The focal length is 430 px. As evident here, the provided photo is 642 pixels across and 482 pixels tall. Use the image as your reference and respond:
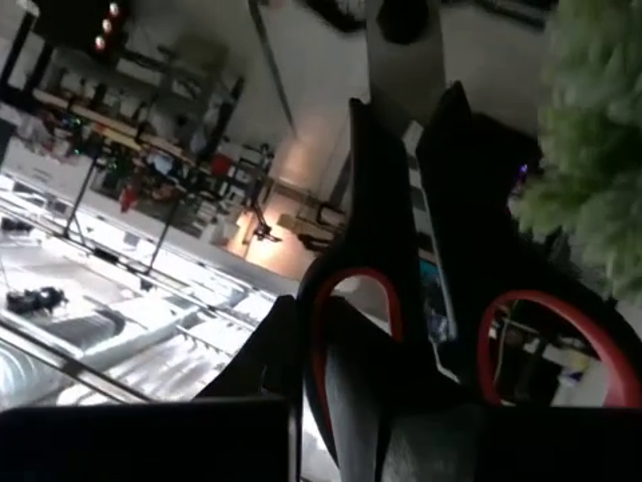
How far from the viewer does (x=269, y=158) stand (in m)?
3.641

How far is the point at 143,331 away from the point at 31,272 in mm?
1142

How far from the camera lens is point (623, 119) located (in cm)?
9.5

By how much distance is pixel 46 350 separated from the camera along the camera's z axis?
112.09 inches

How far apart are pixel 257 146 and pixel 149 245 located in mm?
1360

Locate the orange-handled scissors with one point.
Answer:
[388,201]

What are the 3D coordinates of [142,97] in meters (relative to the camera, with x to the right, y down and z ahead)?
(-1.352, -1.085, 3.163)

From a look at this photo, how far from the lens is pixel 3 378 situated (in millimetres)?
2489

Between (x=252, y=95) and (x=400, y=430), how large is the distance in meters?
3.575

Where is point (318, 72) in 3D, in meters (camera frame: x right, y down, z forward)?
(-0.021, -1.084, 2.817)

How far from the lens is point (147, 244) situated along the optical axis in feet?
12.647

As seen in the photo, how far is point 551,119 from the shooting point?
111 millimetres

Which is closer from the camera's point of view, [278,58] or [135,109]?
[278,58]

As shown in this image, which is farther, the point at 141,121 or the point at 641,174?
the point at 141,121

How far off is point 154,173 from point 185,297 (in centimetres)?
129.8

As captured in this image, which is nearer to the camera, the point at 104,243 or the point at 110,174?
the point at 110,174

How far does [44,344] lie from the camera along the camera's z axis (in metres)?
2.871

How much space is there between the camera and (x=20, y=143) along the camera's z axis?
3343 mm
